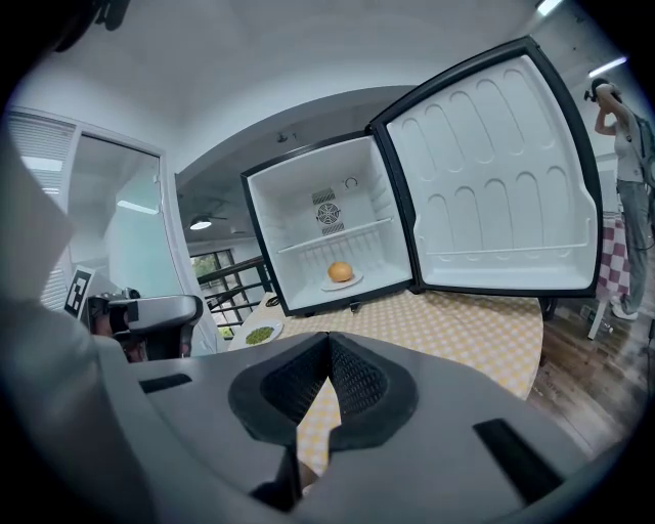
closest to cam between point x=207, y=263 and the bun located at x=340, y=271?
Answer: bun located at x=340, y=271
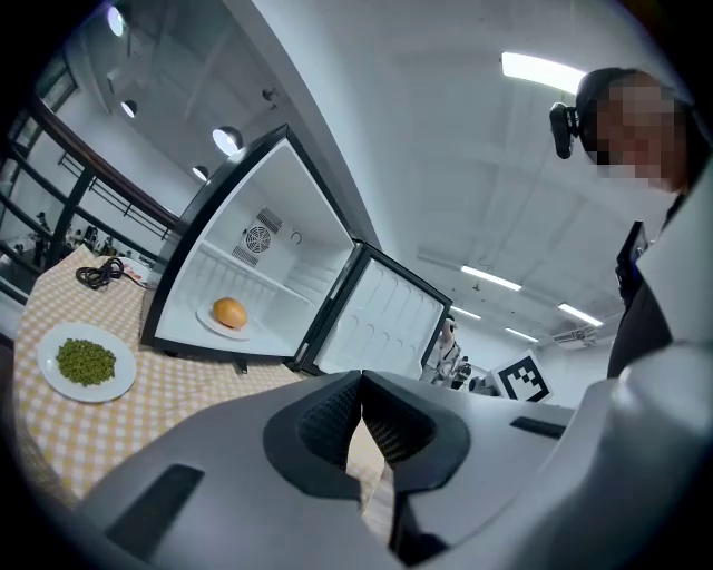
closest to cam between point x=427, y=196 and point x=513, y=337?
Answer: point x=427, y=196
